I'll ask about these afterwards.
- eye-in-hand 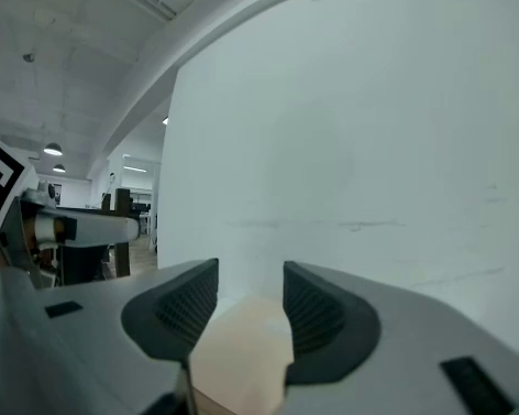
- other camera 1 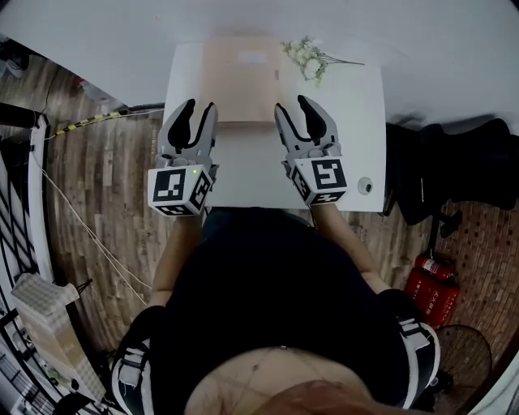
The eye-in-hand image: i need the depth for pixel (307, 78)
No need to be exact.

0.44 m

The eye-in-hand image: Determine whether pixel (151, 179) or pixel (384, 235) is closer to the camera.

pixel (384, 235)

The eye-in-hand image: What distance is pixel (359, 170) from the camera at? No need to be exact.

0.38 m

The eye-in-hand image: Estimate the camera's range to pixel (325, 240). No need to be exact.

0.43 m

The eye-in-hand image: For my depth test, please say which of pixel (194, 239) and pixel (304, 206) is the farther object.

pixel (194, 239)

